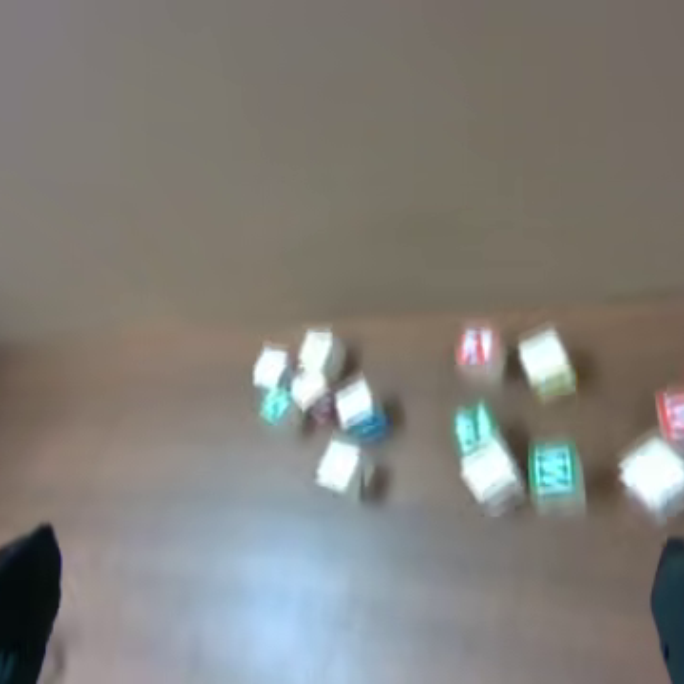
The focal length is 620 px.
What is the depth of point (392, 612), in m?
0.420
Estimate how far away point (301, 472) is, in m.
0.528
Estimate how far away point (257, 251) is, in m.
0.568
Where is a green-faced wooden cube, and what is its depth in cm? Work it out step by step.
Pixel: (555, 466)
Opposite edges: (556, 441), (556, 512)
Span in pixels = 512 - 441 = 71 px
Real span ≈ 4.9 cm
Depth = focal length * real span / span in pixels = 620 * 4.9 / 71 = 42.8 cm
